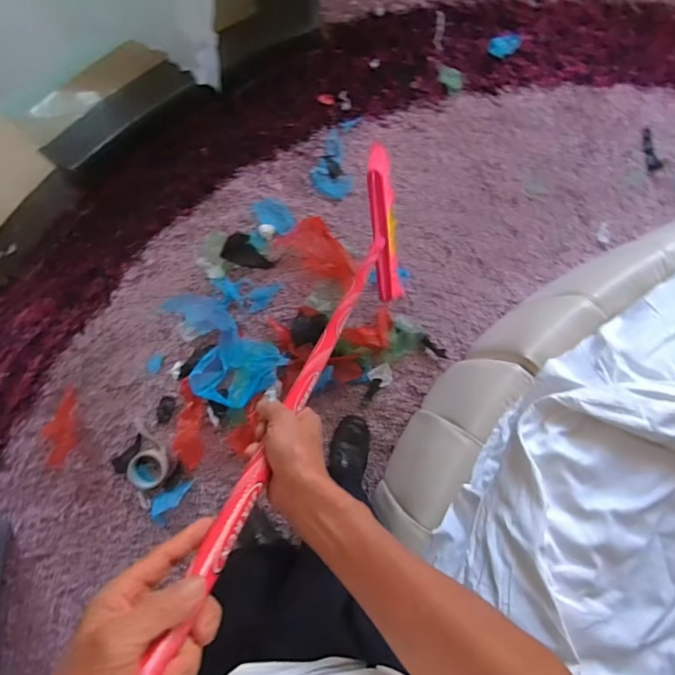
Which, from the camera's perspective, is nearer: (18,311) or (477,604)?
(477,604)

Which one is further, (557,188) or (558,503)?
(557,188)

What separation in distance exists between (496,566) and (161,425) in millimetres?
826

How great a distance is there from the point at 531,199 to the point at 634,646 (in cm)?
99.9

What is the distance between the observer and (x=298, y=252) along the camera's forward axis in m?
1.167

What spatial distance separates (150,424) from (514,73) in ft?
4.388

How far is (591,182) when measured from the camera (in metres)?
1.240

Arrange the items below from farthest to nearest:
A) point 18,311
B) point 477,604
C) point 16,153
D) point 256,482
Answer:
point 18,311 → point 16,153 → point 256,482 → point 477,604

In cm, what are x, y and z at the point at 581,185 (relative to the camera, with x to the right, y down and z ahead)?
(66.2, -41.1, 123.9)

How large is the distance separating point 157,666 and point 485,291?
43.61 inches

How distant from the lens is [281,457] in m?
0.391

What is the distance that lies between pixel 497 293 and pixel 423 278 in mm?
204

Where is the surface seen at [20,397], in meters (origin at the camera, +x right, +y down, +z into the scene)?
(-0.785, 0.150, 1.132)

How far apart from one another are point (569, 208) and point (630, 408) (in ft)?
2.506

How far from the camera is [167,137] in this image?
1151 millimetres

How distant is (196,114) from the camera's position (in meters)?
1.145

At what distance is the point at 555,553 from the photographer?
26.10 inches

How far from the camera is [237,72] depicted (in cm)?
111.8

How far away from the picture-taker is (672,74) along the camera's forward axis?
1243mm

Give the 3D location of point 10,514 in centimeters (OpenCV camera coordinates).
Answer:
(-79.0, 42.8, 110.4)

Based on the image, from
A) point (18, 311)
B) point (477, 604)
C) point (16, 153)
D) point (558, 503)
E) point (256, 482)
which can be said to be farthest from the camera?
point (18, 311)

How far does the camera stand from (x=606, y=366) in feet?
2.446
